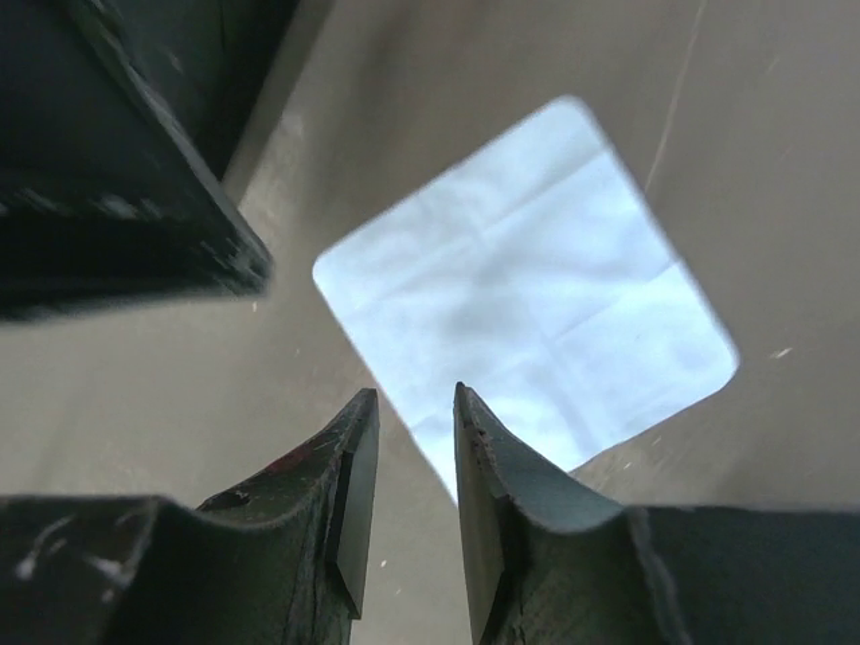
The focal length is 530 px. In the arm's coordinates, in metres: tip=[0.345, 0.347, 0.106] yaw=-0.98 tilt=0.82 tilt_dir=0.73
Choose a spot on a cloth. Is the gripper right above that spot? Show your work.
Cloth: pixel (538, 309)
Where the gripper would land: (446, 360)
Gap right in the image ≈ 0.039 m
Gap up in the image ≈ 0.023 m
Image right, in the arm's axes = (cos(yaw), sin(yaw)) = (cos(-0.98), sin(-0.98)) = (0.557, -0.830)
Image up, in the arm's axes = (-sin(yaw), cos(yaw)) = (0.830, 0.557)
Move = gap right × image right + gap up × image up = 0.039 × (0.557, -0.830) + 0.023 × (0.830, 0.557) = (0.041, -0.020) m
Target = tip + move = (0.345, 0.347) + (0.041, -0.020) = (0.386, 0.327) m
Length of the move = √(0.041² + (-0.020)²) = 0.046 m
Lined up (within 0.02 m)? 0.046 ≥ 0.02, so no
